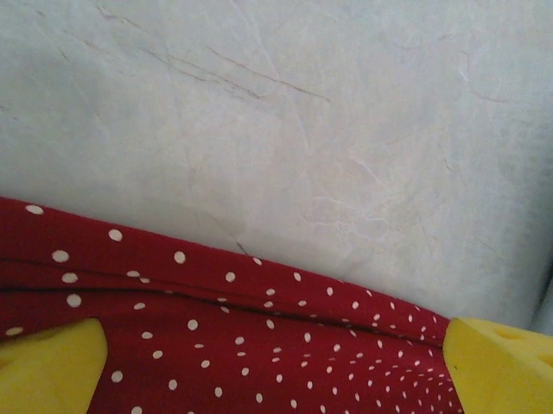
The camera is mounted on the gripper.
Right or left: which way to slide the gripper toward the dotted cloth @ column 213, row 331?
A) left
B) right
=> A
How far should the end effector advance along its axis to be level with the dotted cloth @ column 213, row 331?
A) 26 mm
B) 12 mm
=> B
